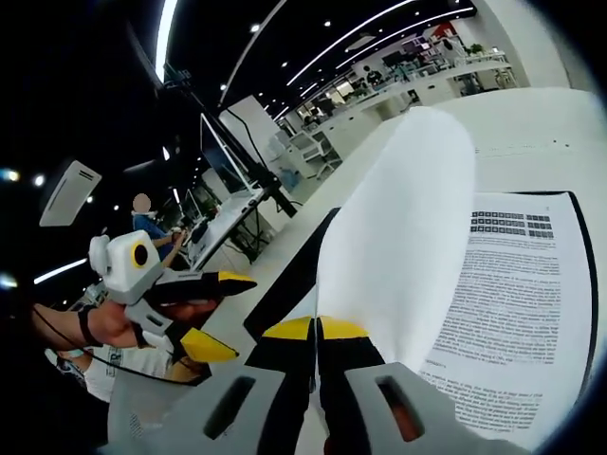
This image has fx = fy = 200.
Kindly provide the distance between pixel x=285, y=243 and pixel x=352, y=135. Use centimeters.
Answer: 237.2
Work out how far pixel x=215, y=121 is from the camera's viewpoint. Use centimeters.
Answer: 50.4
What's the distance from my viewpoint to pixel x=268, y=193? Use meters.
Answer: 0.611
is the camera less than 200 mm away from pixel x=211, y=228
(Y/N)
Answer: N
